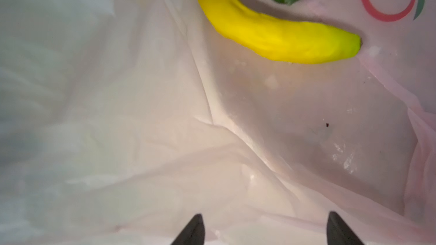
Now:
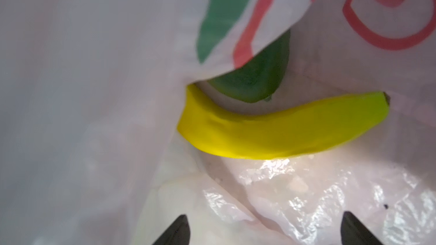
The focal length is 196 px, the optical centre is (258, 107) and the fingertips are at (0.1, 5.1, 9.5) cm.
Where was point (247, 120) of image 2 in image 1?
[264, 13]
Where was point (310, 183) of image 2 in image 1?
[281, 84]
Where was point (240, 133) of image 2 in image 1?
[256, 21]
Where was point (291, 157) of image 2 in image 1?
[276, 59]
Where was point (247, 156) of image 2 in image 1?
[250, 45]
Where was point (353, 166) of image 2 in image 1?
[316, 86]
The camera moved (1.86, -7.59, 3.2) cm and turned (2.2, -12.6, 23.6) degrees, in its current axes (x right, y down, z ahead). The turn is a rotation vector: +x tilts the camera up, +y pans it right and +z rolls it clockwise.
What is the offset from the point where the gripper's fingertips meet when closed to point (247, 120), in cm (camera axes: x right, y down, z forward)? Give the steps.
Match in image 1: (264, 13)
Lens distortion: small, but non-square pixels can throw off triangulation
Depth ≈ 14.5 cm
Right of the camera ≈ -0.8 cm
Down from the camera ≈ 0.8 cm
Offset = (right, down, depth) - fingertips = (-0.8, 0.8, 14.5) - (0.1, 5.1, 9.5) = (-0.9, -4.3, 5.0) cm
Would the fingertips close on that exact spot? no
